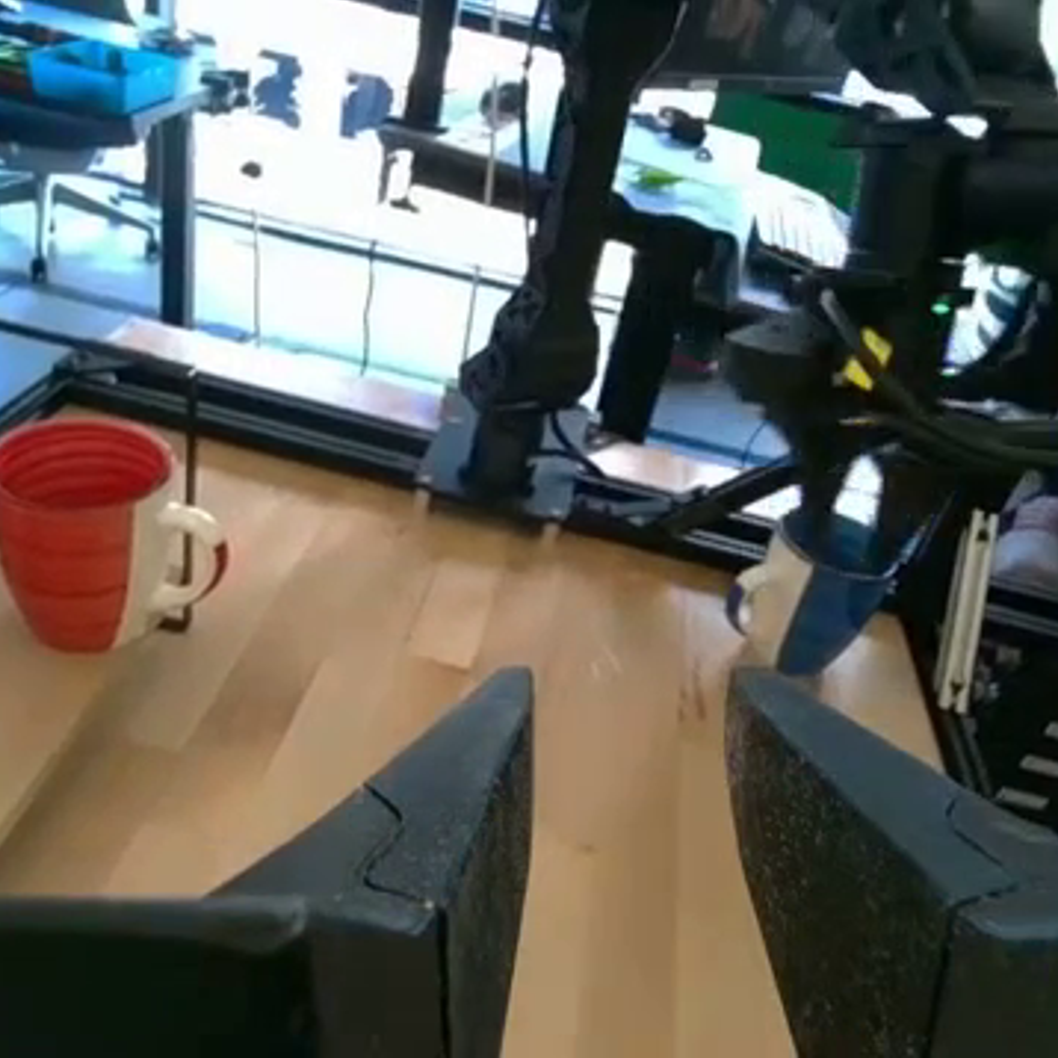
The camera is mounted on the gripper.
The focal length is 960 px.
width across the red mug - 101 millimetres
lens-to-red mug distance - 496 millimetres
